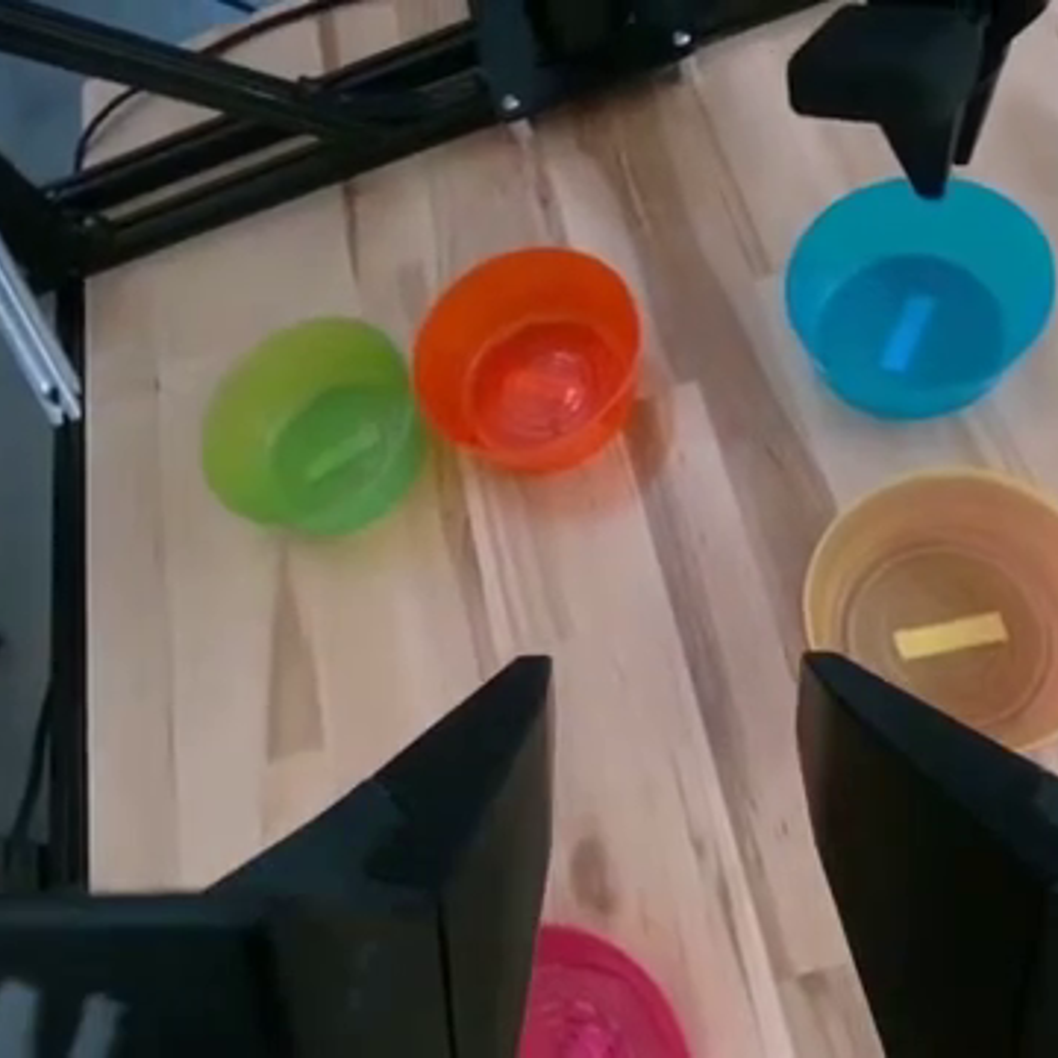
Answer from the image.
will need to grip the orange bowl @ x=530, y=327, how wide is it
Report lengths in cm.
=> Somewhere near 11.4 centimetres.
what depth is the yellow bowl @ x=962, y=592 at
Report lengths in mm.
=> About 417 millimetres from the camera.
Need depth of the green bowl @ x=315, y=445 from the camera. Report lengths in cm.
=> It's 52.9 centimetres away.
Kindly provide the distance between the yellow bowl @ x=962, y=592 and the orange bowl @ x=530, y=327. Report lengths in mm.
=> Estimated: 263 millimetres.
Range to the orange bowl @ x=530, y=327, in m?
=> It's 0.523 metres away.
